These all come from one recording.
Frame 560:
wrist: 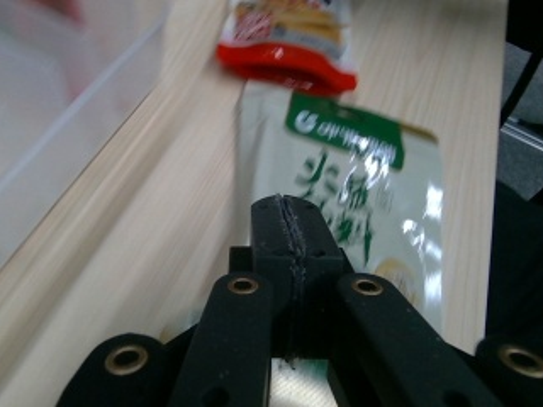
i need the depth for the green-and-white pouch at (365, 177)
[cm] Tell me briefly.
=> 20.8cm.
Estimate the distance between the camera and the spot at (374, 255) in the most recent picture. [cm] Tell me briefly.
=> 18.3cm.
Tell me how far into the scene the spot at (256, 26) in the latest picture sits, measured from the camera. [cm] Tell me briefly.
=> Approximately 24.0cm.
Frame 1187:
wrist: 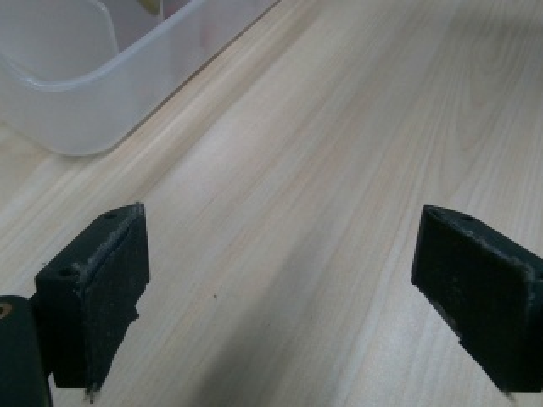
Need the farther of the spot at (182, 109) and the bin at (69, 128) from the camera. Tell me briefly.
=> Looks like the spot at (182, 109).
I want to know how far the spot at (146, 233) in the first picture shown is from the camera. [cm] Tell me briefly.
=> Maybe 17.2cm.
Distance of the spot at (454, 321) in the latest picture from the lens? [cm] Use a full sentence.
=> The spot at (454, 321) in the latest picture sits about 8.4cm away.
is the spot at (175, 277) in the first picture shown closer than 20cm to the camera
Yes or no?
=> Yes.
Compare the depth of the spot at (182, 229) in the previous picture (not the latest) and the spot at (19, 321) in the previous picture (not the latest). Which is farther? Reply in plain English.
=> The spot at (182, 229) in the previous picture (not the latest), by depth.
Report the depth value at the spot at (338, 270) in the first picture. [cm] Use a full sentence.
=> The spot at (338, 270) in the first picture sits about 7.3cm away.
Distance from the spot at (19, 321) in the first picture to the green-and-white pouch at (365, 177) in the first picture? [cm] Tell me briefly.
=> The distance is about 17.9cm.
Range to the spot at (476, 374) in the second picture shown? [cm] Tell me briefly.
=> 14.8cm.
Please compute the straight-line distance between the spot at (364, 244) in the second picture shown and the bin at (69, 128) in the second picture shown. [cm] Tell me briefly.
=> Just about 13.2cm.
